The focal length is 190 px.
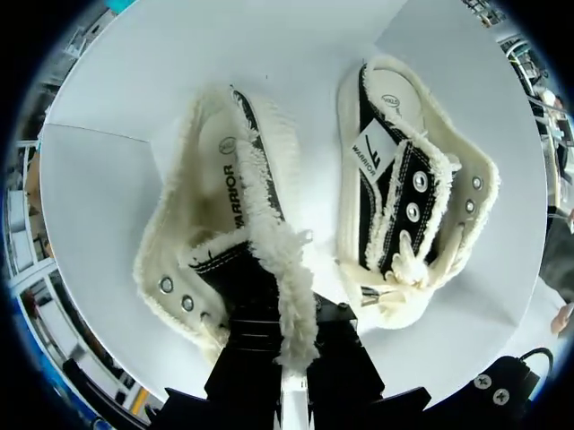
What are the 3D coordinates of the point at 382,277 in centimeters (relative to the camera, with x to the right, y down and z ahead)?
(6.9, 4.4, 13.0)

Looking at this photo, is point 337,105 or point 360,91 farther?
point 337,105

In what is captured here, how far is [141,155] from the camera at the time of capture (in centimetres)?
13.0

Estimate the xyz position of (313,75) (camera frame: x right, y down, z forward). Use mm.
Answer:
(20, -140, 143)

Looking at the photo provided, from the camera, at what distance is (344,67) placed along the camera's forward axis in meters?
0.142

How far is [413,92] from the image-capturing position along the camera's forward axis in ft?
0.383

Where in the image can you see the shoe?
(225, 233)

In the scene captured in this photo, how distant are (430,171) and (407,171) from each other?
19 millimetres

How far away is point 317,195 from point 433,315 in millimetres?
250

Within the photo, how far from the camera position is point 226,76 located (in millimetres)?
128

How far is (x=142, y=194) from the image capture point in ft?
0.410

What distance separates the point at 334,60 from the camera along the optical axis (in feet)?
0.460

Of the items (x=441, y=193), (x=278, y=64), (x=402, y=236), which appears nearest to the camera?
(x=441, y=193)

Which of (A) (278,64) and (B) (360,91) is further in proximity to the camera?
(A) (278,64)

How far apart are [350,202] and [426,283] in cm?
9.1

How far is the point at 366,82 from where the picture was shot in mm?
108

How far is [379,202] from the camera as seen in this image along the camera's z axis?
4.91 inches

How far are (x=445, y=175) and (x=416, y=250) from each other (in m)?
0.050
